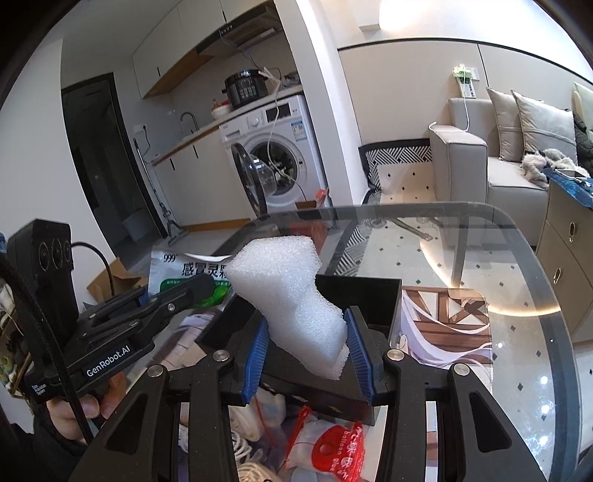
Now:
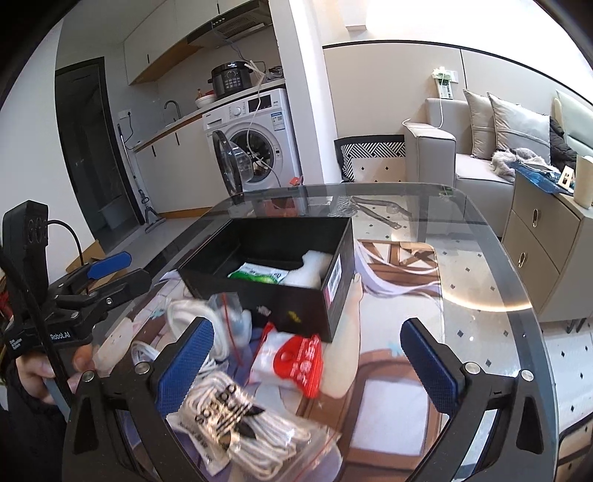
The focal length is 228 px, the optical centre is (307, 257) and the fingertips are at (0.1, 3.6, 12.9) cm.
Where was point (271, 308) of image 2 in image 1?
[308, 398]
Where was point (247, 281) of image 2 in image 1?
[280, 378]
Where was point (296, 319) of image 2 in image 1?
[337, 410]
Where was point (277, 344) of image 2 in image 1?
[315, 433]
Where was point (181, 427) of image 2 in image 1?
out of view
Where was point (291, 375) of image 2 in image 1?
[331, 470]
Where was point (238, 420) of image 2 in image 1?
out of view
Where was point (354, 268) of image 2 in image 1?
[399, 330]
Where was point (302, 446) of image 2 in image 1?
out of view
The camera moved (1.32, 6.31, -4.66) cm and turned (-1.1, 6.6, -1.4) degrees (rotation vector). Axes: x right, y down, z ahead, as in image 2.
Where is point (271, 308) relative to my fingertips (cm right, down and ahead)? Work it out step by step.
Same point in image 1: (308, 398)
Lens distortion: too large to triangulate
Estimated depth: about 20.2 cm
Right of the camera: about -3.2 cm
Down from the camera: about 4.7 cm
Offset = (right, down, depth) - fingertips = (-3.2, 4.7, 20.2) - (0.1, 3.6, 12.9) = (-3.3, 1.1, 7.3) cm
If I closed now, would that point be between the fingertips? no
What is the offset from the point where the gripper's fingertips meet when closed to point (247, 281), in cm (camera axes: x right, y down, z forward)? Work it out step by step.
Same point in image 1: (280, 378)
Lens distortion: too large to triangulate
Estimated depth: about 19.0 cm
Right of the camera: about -5.2 cm
Down from the camera: about 2.1 cm
Offset = (right, down, depth) - fingertips = (-5.2, 2.1, 19.0) - (0.1, 3.6, 12.9) = (-5.3, -1.5, 6.1) cm
If I closed now, would that point be between the fingertips? no
